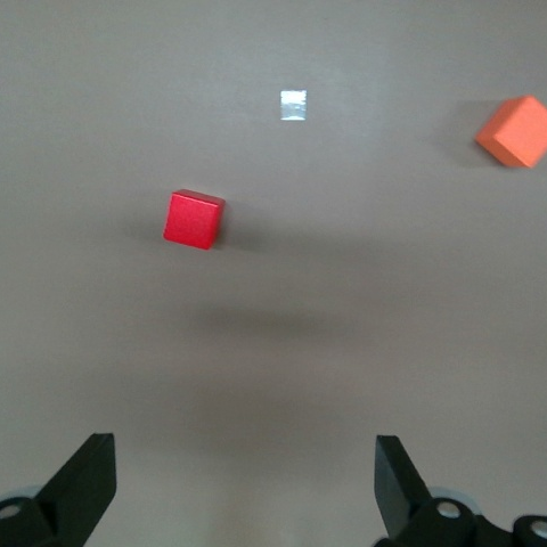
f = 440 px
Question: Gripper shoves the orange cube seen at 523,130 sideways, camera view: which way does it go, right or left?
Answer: right

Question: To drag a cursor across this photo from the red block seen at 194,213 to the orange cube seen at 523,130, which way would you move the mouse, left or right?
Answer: right

